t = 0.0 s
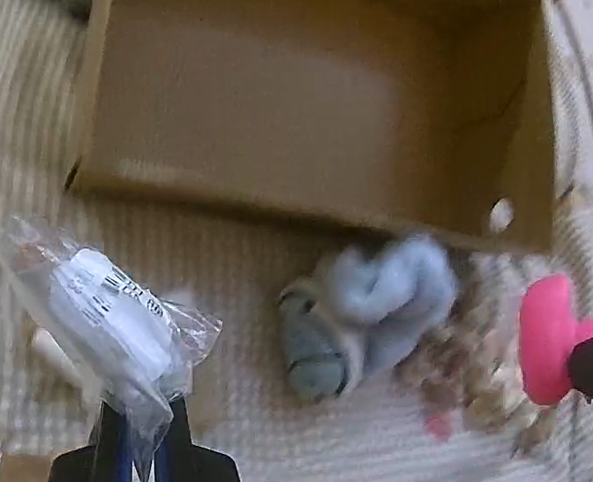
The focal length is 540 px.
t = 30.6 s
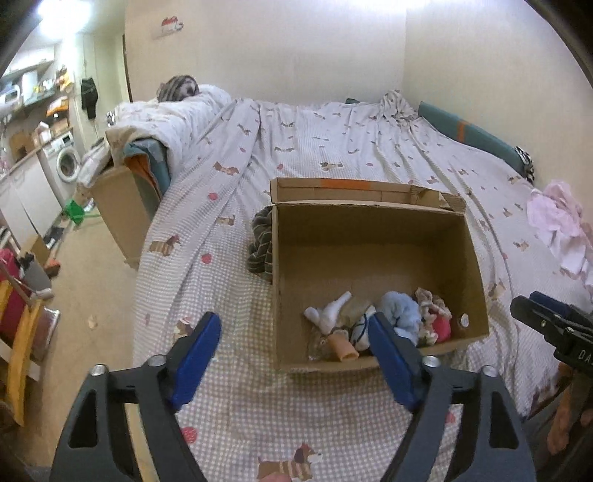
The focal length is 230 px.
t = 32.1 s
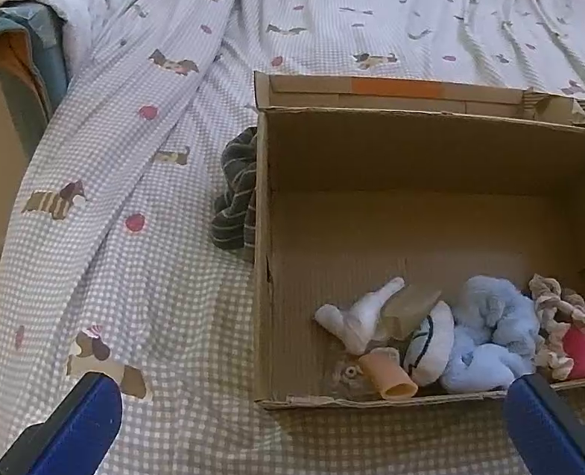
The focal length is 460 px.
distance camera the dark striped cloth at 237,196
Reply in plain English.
Somewhere near 39.7 cm.
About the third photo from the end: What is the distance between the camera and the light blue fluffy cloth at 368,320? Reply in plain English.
I'd say 29.5 cm.
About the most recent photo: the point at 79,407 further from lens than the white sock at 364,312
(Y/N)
N
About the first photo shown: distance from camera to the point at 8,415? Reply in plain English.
It's about 22.4 cm away.
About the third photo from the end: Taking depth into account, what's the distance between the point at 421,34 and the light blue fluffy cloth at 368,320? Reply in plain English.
26.7 cm
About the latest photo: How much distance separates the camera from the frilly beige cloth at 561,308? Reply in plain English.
I'd say 30.0 cm.
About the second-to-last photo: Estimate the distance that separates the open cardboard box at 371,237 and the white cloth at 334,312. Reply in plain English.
Roughly 13.4 cm.
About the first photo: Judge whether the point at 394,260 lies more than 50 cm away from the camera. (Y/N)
N
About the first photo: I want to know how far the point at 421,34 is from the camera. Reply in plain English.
Looks like 43.5 cm.
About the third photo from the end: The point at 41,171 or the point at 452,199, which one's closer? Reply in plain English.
The point at 41,171 is closest.
